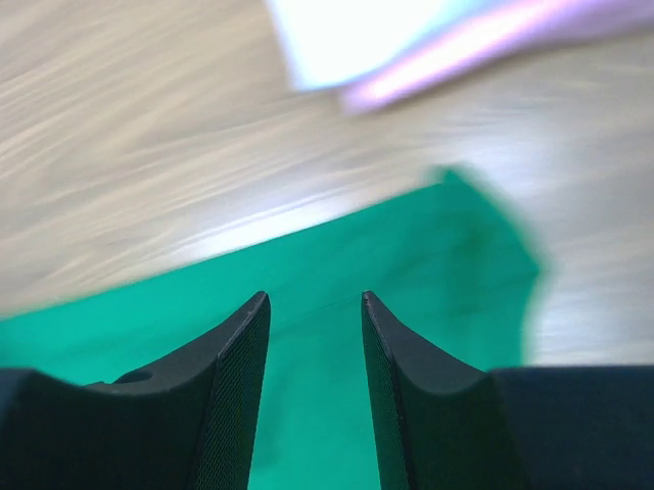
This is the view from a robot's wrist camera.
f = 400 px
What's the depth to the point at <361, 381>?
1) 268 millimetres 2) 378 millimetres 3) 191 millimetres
1) 268 millimetres
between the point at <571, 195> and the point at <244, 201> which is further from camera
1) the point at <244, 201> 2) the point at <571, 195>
1) the point at <244, 201>
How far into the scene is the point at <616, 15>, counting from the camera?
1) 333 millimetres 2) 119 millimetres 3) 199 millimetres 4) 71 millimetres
3) 199 millimetres
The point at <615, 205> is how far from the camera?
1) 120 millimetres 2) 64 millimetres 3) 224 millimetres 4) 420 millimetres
3) 224 millimetres
